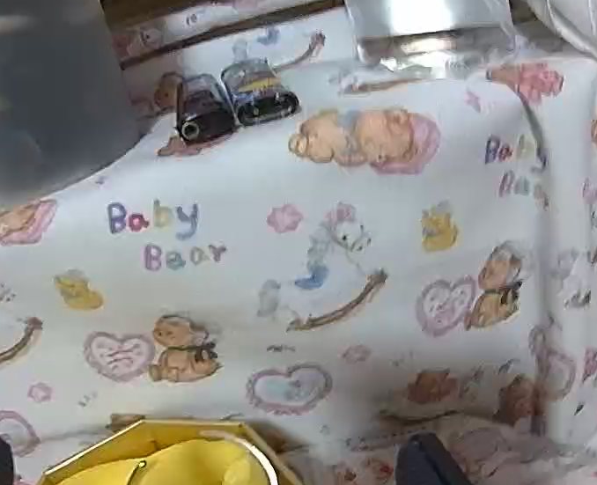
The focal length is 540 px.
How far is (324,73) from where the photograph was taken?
0.720 feet

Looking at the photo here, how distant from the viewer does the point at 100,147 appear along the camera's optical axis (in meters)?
0.191

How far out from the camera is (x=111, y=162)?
19.5 centimetres

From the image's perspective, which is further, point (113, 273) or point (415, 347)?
point (415, 347)

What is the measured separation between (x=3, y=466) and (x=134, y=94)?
20.5 centimetres

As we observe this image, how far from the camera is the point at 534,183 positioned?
0.188 meters

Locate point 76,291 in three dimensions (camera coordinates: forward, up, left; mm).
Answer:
(180, -17, 79)

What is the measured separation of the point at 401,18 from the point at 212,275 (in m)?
0.135

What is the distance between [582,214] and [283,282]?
0.375 ft

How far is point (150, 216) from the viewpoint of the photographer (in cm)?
17.1

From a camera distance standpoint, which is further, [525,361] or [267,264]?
[525,361]

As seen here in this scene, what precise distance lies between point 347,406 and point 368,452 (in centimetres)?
2.4

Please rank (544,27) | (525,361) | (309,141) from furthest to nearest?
1. (525,361)
2. (544,27)
3. (309,141)

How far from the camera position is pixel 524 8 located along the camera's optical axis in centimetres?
20.5

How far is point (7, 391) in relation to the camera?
0.195 metres

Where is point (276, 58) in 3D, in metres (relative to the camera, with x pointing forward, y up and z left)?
(0.255, 0.091, 0.008)

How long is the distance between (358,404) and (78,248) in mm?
133

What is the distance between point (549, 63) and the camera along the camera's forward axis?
0.588 feet

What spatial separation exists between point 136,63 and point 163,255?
13.1cm

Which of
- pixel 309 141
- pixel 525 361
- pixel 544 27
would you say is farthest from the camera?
pixel 525 361

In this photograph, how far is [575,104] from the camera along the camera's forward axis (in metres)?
0.172

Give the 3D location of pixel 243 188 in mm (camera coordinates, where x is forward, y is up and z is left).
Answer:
(172, 17, 17)

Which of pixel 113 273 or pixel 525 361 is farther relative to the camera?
pixel 525 361
